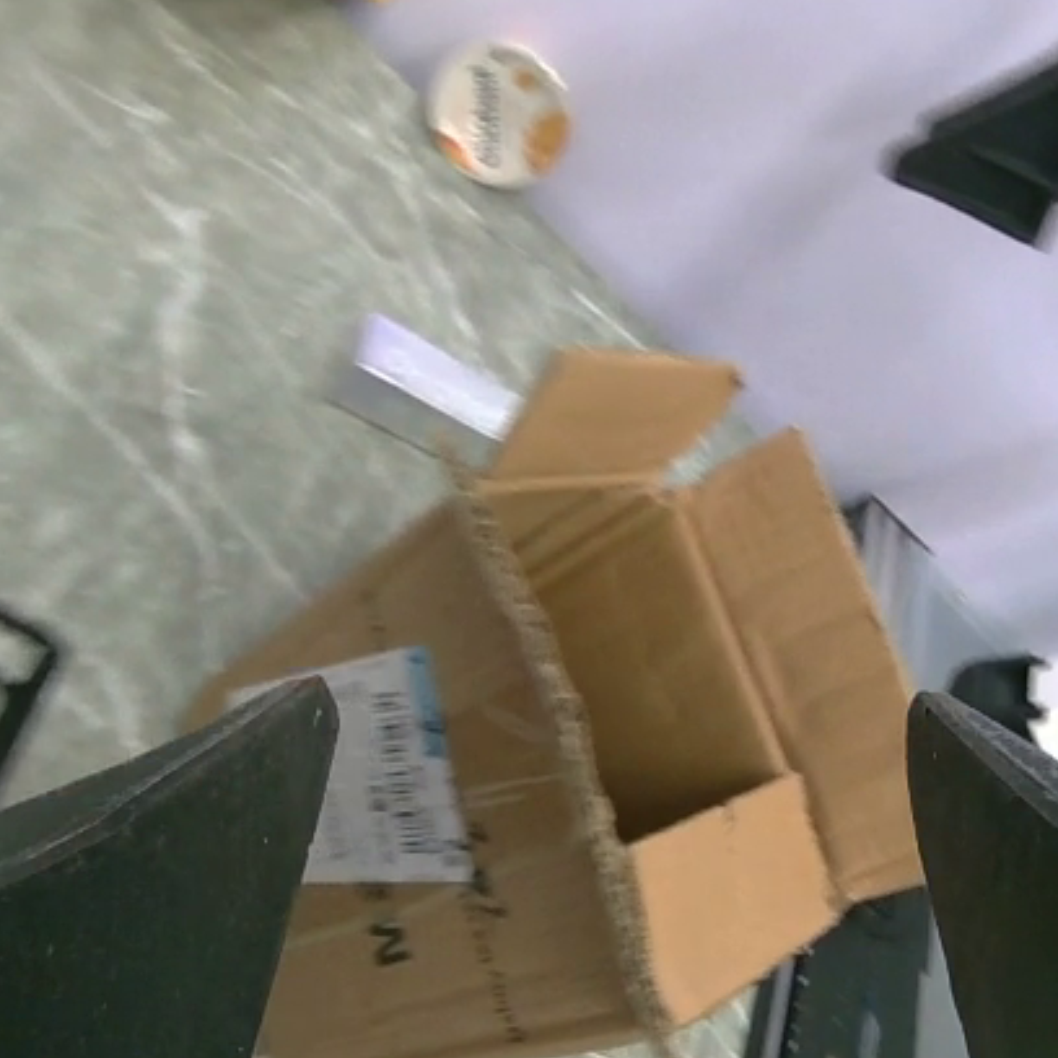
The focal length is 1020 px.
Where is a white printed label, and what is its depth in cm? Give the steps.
Position in the image: (390, 818)
Edge pixels: (387, 652), (387, 882)
Size in pixels = 882 − 652 = 230 px
Real size ≈ 7.8 cm
Distance from the camera = focal length × real size / size in pixels = 1020 × 7.8 / 230 = 34.6 cm
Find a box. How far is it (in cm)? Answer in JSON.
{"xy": [672, 685], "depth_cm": 38.0}
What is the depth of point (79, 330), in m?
0.474
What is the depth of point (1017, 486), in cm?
89.9
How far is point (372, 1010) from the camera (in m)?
0.349
